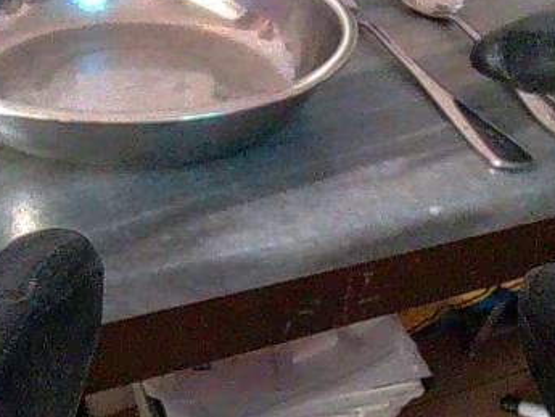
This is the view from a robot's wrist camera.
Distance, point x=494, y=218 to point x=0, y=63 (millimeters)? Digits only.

187

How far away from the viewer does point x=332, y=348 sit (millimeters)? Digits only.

756

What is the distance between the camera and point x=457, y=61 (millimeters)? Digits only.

295

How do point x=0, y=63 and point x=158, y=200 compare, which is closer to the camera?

point x=158, y=200

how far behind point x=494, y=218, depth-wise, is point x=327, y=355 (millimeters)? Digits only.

527

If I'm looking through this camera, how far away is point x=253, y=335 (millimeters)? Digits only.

205

